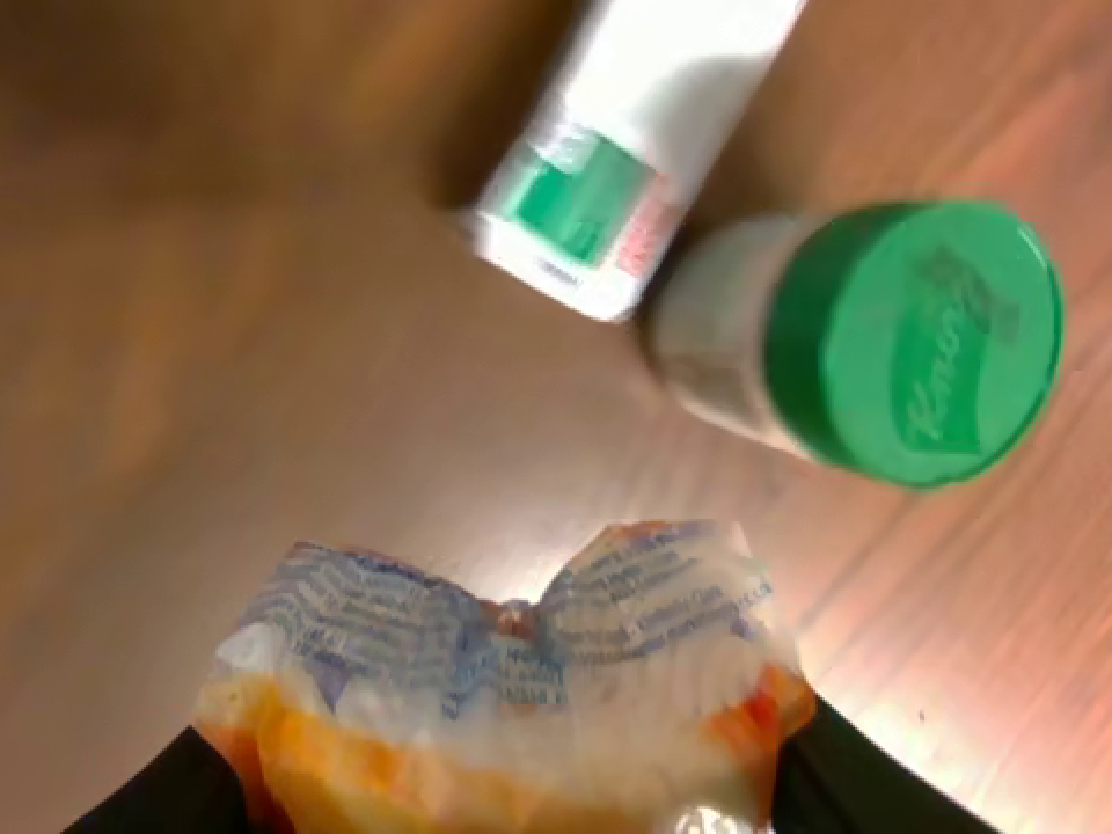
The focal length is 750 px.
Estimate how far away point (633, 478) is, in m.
0.244
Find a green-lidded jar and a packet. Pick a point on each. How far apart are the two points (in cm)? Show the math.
Green-lidded jar: at (860, 325), depth ~ 15.4 cm
Packet: at (418, 707), depth ~ 6.5 cm
Difference in the image plane ~ 9.3 cm
Depth difference = 15.4 - 6.5 = 8.9 cm
Total distance = sqrt(difference in the image plane**2 + depth difference**2) = sqrt(9.3**2 + 8.9**2) = 12.9 cm
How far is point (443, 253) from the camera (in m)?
0.217
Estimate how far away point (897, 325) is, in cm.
15.6
